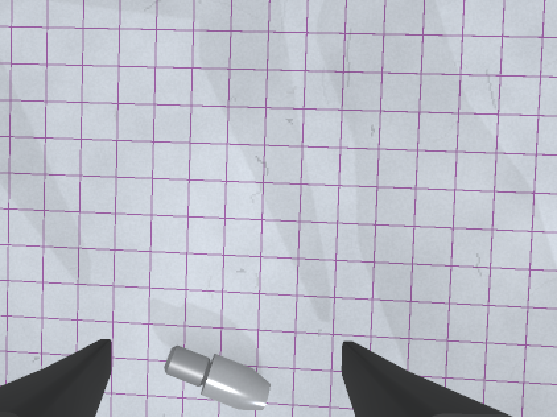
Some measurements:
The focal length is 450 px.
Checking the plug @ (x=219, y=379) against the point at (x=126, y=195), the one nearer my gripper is the plug @ (x=219, y=379).
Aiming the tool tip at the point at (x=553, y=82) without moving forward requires 10 cm right and 9 cm up.
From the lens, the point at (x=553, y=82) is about 14 cm away.
